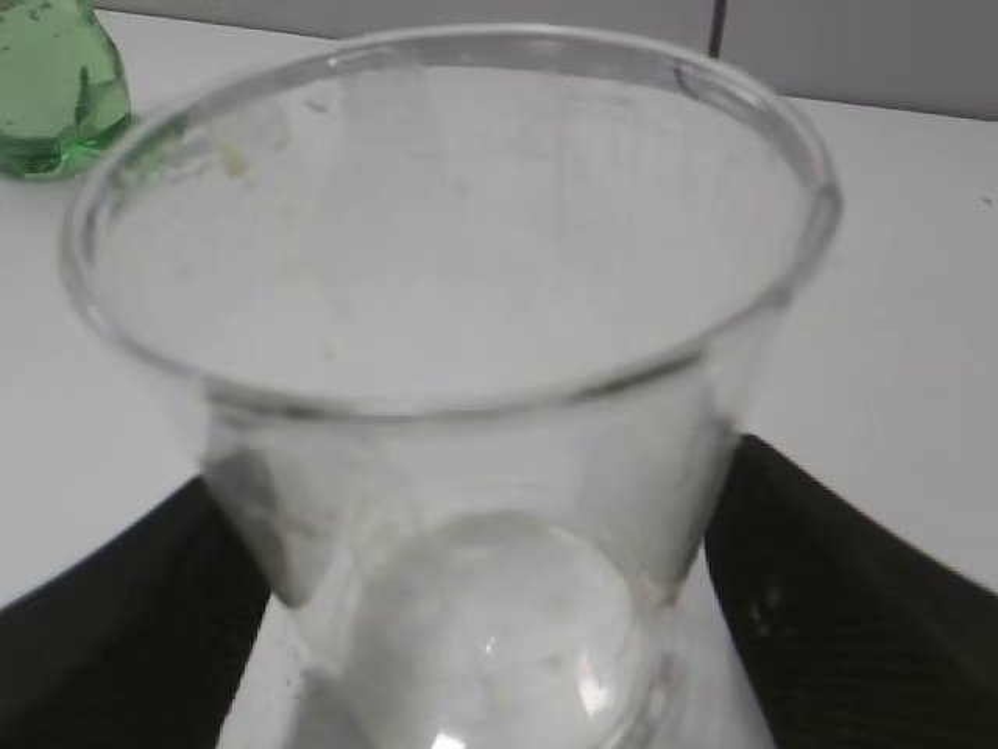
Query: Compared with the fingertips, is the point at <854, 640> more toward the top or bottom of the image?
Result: bottom
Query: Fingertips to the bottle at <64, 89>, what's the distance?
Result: 23.9 centimetres
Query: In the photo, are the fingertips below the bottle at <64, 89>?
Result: yes
